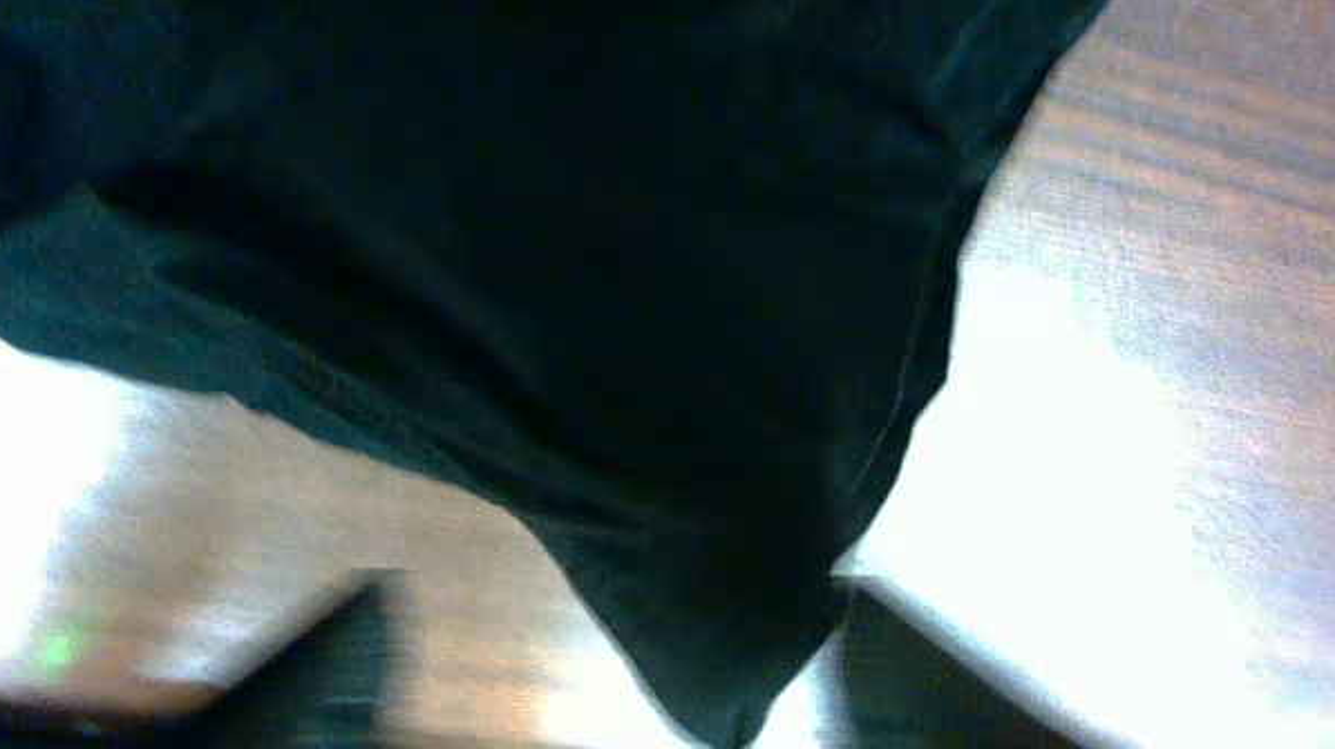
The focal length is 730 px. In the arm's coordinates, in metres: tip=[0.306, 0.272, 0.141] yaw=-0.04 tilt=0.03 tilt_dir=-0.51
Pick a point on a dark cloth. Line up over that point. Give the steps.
Dark cloth: at (526, 209)
Where the gripper would land: (603, 259)
Gap right in the picture ≈ -0.023 m
Gap up in the picture ≈ 0.016 m
Picture right, in the arm's axes = (cos(yaw), sin(yaw)) = (cos(-0.04), sin(-0.04)) = (0.999, -0.040)
Picture up, in the arm's axes = (-sin(yaw), cos(yaw)) = (0.040, 0.999)
Move = gap right × picture right + gap up × picture up = -0.023 × (0.999, -0.040) + 0.016 × (0.040, 0.999) = (-0.022, 0.017) m
Target = tip + move = (0.306, 0.272) + (-0.022, 0.017) = (0.284, 0.289) m
Length of the move = √((-0.022)² + 0.017²) = 0.028 m
Already lined up (within 0.02 m)? 0.028 ≥ 0.02, so no
